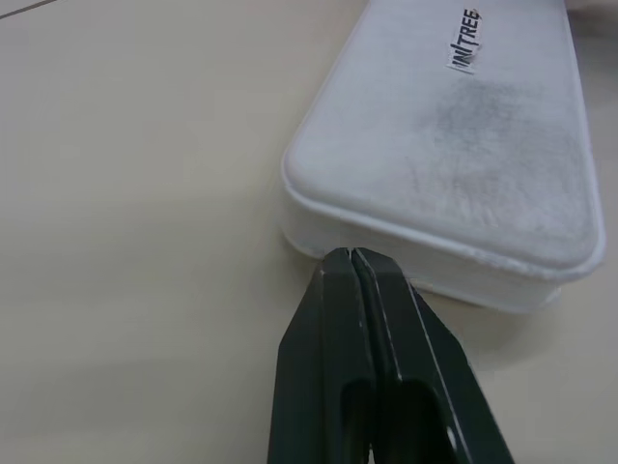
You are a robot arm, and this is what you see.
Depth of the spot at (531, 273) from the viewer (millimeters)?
The depth is 87 mm.

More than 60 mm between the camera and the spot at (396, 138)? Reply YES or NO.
YES

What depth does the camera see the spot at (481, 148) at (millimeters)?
Approximately 105 mm.

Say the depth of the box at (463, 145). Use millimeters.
That's 105 mm.

